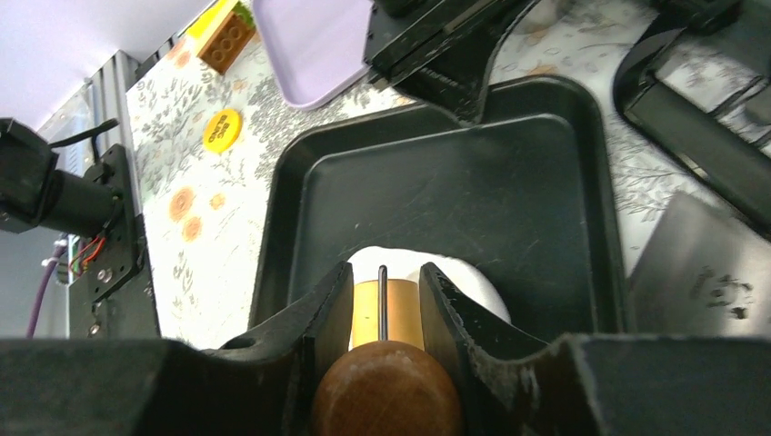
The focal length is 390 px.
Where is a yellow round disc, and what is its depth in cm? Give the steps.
Pixel: (223, 129)
Edges: (212, 150), (233, 109)
Span in the image = sqrt((233 - 212)^2 + (150 - 109)^2) = 46 px
Real span: about 4.9 cm
Distance = focal length * real span / span in the image = 390 * 4.9 / 46 = 41.5 cm
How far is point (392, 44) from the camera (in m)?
0.187
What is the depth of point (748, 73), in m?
0.216
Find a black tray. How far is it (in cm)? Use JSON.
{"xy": [488, 194], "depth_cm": 26.1}
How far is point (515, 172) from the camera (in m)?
0.258
